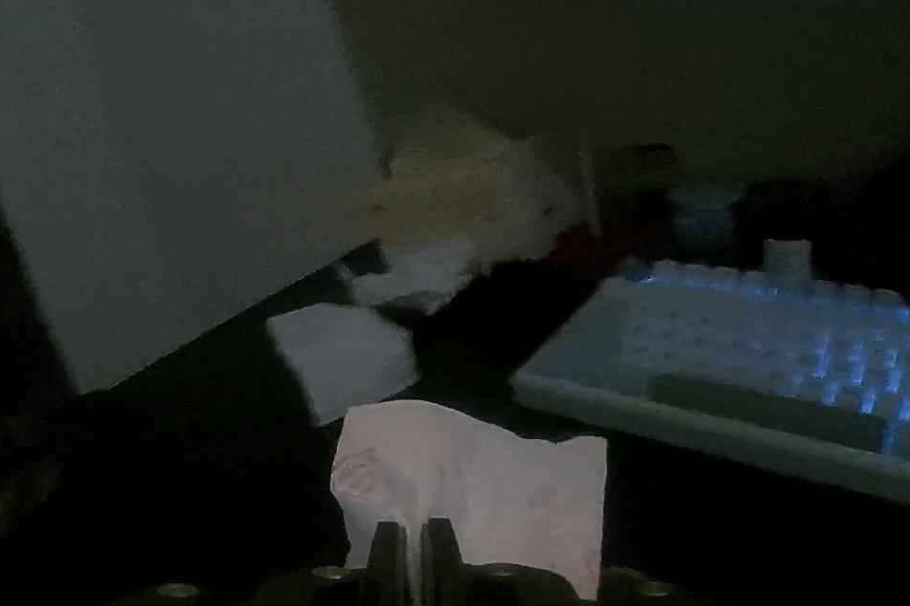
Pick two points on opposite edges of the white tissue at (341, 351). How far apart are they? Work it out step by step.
Real size ≈ 6.8 cm
Endpoints: (294, 372), (398, 327)
Size in the image = sqrt((398 - 294)^2 + (372 - 327)^2) = 113 px
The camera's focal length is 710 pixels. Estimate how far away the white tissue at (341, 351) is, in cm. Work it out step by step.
Depth = focal length * real size / size in the image = 710 * 6.8 / 113 = 42.7 cm
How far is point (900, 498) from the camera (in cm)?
22.6
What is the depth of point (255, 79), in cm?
79.9
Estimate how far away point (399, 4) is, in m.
0.630
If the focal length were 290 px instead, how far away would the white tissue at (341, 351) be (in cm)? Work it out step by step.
Depth = focal length * real size / size in the image = 290 * 6.8 / 113 = 17.5 cm
